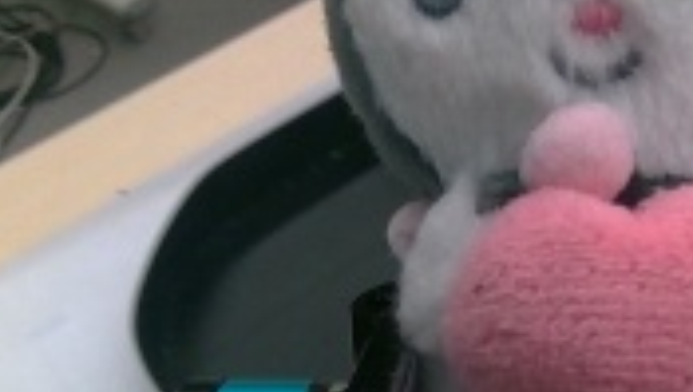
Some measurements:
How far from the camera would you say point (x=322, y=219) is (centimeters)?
~37.0 centimeters
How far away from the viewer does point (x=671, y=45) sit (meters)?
~0.060 meters
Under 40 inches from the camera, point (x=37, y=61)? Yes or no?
No
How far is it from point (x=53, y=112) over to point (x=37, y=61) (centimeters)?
~13.5 centimeters
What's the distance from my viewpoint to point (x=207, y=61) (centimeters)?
~49.0 centimeters
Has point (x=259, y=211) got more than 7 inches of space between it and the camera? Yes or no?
Yes
